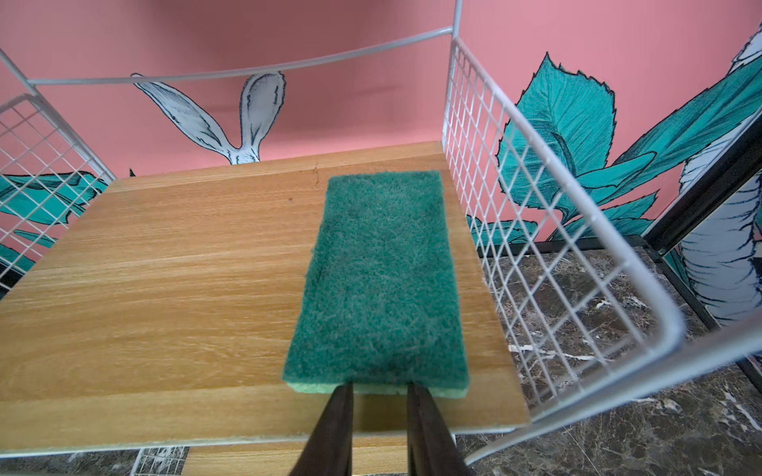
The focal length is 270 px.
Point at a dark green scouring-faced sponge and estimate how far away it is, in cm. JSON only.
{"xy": [379, 334], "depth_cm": 10.6}
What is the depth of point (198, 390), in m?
0.12
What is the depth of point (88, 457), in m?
0.33
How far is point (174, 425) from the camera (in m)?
0.11
